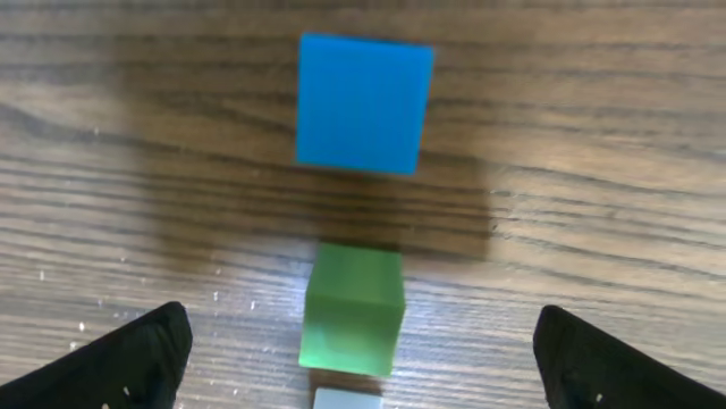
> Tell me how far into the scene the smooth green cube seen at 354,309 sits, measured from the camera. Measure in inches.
3.8 inches, roughly.
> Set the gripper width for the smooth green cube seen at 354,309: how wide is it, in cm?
Somewhere near 2.6 centimetres.
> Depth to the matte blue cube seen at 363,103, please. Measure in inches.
Roughly 3.0 inches from the viewpoint.
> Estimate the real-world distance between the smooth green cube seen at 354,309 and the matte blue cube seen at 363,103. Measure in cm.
It's about 5.1 centimetres.
